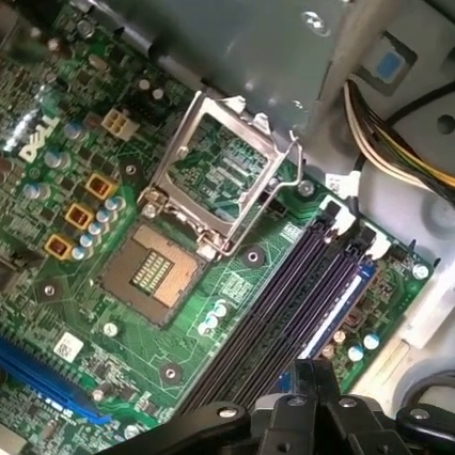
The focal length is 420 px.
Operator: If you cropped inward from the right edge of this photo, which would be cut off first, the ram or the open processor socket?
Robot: the ram
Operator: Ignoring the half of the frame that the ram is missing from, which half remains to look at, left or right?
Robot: right
